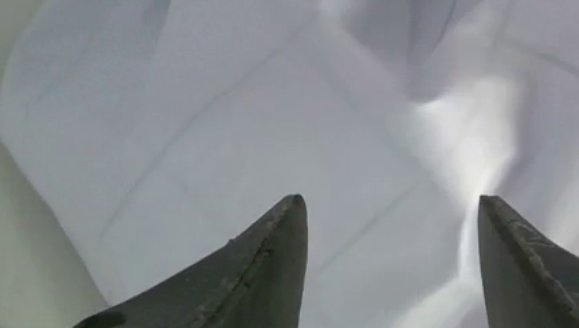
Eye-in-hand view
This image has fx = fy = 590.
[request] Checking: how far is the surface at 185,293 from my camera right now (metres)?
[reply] Its depth is about 0.090 metres.
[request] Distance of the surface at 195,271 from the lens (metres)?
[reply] It's roughly 0.096 metres from the lens.
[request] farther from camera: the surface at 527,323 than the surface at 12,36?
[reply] no
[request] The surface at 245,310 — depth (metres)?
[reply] The depth is 0.089 metres.
